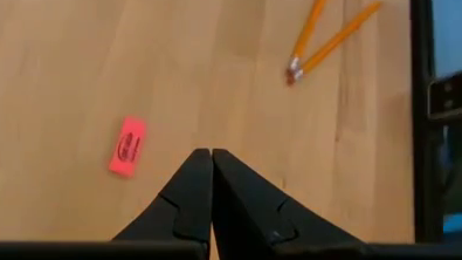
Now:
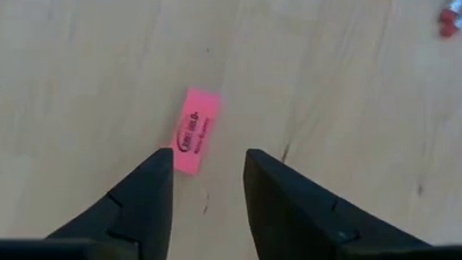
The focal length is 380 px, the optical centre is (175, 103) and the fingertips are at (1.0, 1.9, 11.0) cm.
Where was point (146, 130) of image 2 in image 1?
[94, 147]
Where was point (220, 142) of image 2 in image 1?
[148, 154]
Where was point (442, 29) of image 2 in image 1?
[288, 80]
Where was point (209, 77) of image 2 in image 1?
[140, 110]
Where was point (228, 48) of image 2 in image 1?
[152, 90]
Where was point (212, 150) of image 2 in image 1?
[143, 160]
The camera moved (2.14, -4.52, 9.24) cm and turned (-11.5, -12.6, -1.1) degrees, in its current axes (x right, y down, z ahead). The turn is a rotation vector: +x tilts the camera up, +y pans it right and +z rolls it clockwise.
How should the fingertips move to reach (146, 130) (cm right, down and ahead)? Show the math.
Match in image 1: (94, 147)
Lens distortion: small
Corrected for the turn = (94, 147) rotated by (11.5, 12.6, 1.1) degrees = (179, 69)
Parallax in y = 69 - 130 = -61 px
Pixels from centre = 69 - 103 = -34 px
Depth = (focal length × move down - pixels from centre × move ahead) / parallax = (380 × (-4.52) - (-34) × 9.24) / (-61) = (-1717.6 - (-314.16)) / (-61) = -1403.44 / (-61) = 23.0 cm
Right of the camera = (x - centre x) × depth / focal length = (146 - 175) × 23.0 / 380 = -1.8 cm
Down from the camera = (y - centre y) × depth / focal length = (130 - 103) × 23.0 / 380 = 1.6 cm
Offset = (right, down, depth) - fingertips = (-1.8, 1.6, 23.0) - (1.0, 1.9, 11.0) = (-2.8, -0.3, 12.0) cm
Would the fingertips close on that exact spot? no
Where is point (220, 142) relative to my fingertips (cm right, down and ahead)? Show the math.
Match in image 1: (148, 154)
Lens distortion: small
Corrected for the turn = (148, 154) rotated by (11.5, 12.6, 1.1) degrees = (232, 77)
Parallax in y = 77 - 142 = -65 px
Pixels from centre = 77 - 103 = -26 px
Depth = (focal length × move down - pixels from centre × move ahead) / parallax = (380 × (-4.52) - (-26) × 9.24) / (-65) = (-1717.6 - (-240.24)) / (-65) = -1477.36 / (-65) = 22.7 cm
Right of the camera = (x - centre x) × depth / focal length = (220 - 175) × 22.7 / 380 = 2.7 cm
Down from the camera = (y - centre y) × depth / focal length = (142 - 103) × 22.7 / 380 = 2.3 cm
Offset = (right, down, depth) - fingertips = (2.7, 2.3, 22.7) - (1.0, 1.9, 11.0) = (1.7, 0.4, 11.7) cm
Would the fingertips close on that exact spot? no
